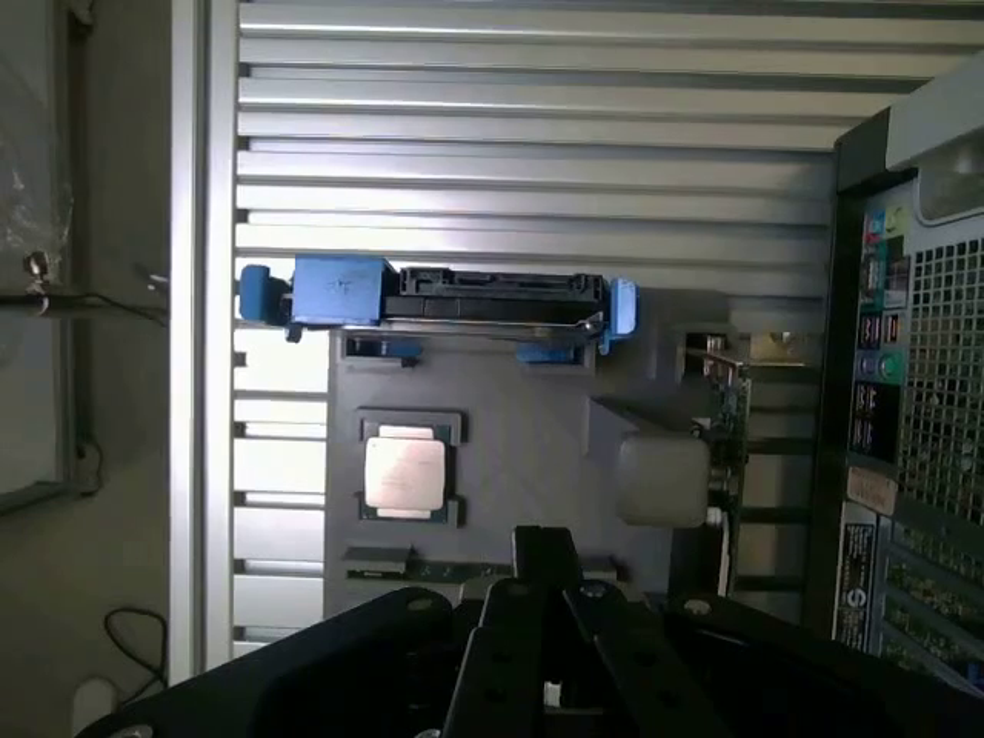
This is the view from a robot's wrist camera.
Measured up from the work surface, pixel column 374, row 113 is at 0 mm.
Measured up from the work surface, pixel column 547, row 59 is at 0 mm.
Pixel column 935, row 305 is 76 mm above the work surface.
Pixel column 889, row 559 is 30 mm above the work surface.
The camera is 338 mm above the work surface.
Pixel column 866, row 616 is 19 mm above the work surface.
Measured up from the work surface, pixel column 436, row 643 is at 241 mm.
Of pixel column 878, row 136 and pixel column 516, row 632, pixel column 878, row 136 is lower.
